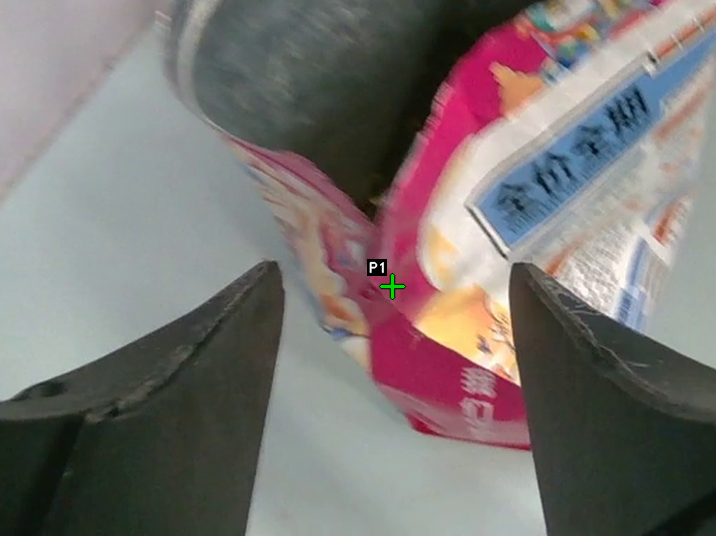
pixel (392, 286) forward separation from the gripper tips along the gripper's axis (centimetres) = 2.7
